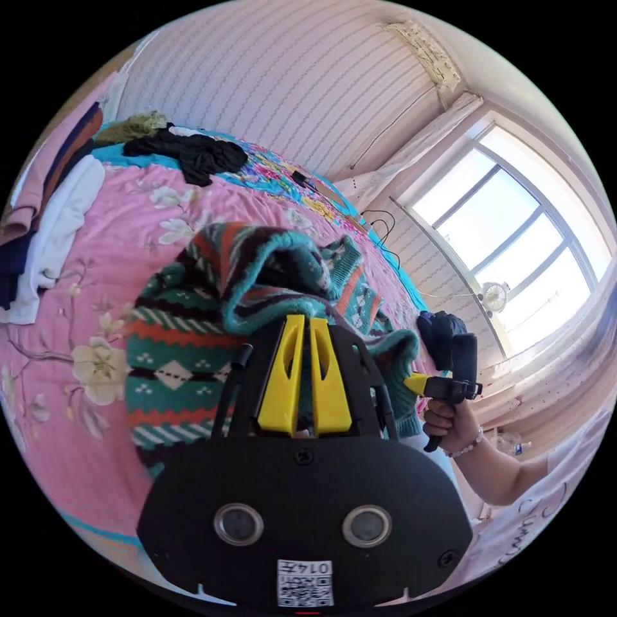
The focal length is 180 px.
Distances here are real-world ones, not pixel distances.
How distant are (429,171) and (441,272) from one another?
1.319 meters

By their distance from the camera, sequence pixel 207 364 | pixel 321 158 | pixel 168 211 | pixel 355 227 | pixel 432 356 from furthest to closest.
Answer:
1. pixel 321 158
2. pixel 355 227
3. pixel 432 356
4. pixel 168 211
5. pixel 207 364

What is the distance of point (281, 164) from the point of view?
1213 millimetres

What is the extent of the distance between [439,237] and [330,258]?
204.9 cm

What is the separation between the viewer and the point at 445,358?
69.8 centimetres

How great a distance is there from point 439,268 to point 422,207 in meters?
0.909

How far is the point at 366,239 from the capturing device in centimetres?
121.3

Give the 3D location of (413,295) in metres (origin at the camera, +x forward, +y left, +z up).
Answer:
(1.130, -0.711, 0.139)

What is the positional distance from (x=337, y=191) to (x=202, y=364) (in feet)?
7.167

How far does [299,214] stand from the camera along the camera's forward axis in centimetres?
69.6

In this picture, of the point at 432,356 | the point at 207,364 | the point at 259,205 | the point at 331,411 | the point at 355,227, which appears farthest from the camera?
the point at 355,227

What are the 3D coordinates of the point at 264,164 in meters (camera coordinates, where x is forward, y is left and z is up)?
(0.966, 0.315, 1.041)

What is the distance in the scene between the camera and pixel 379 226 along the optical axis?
213.7 centimetres

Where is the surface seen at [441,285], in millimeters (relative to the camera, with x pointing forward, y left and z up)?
(1642, -1408, 334)

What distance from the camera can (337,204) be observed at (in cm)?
137.8

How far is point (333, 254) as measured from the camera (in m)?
0.524

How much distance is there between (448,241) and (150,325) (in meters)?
2.532

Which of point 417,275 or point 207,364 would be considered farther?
point 417,275

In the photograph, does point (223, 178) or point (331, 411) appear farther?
point (223, 178)

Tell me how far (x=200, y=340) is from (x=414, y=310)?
105.6cm

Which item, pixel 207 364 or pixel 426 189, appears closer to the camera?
pixel 207 364

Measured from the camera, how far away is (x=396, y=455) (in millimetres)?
45

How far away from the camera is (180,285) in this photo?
0.854 feet
